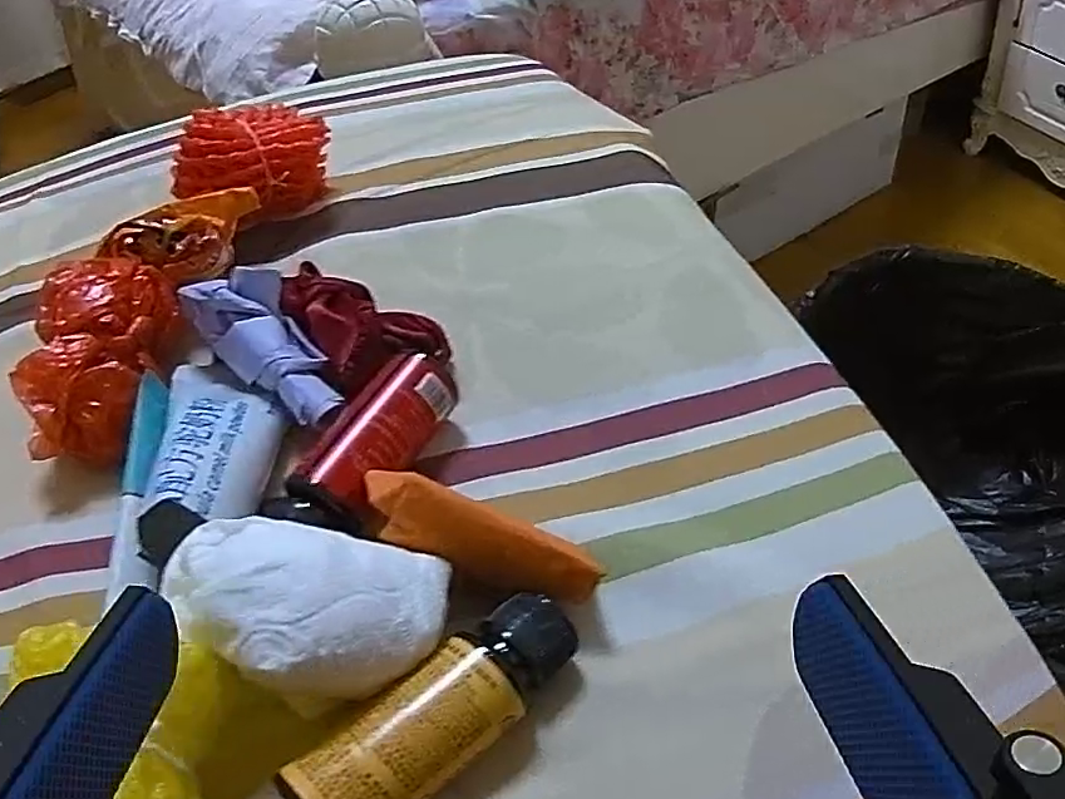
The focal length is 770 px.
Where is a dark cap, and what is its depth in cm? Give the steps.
Pixel: (532, 634)
Edges: (502, 604), (563, 666)
Size in pixels = sqrt((563 - 502)^2 + (666 - 604)^2) = 87 px
Physical size: about 1.9 cm
Distance from the camera = focal length * physical size / size in pixels = 770 * 1.9 / 87 = 16.8 cm
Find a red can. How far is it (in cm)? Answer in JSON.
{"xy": [393, 418], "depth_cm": 20.1}
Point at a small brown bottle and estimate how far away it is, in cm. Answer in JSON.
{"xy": [420, 735], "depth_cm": 13.9}
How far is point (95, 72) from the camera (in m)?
1.727
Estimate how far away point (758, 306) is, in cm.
26.0
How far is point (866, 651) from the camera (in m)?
0.088
